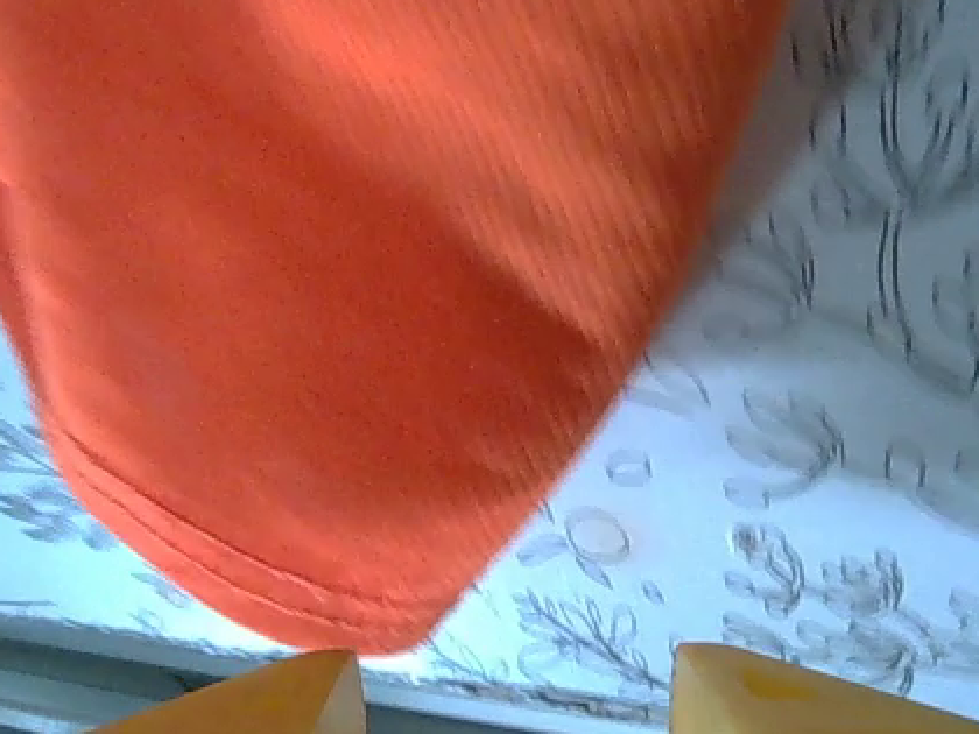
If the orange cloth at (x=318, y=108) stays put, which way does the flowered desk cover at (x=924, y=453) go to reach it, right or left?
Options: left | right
left
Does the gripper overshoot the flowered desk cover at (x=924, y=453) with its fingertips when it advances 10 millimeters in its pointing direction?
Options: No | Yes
No
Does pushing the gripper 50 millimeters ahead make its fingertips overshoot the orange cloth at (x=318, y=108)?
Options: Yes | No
Yes
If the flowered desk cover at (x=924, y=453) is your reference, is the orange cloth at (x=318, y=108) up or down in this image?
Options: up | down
up
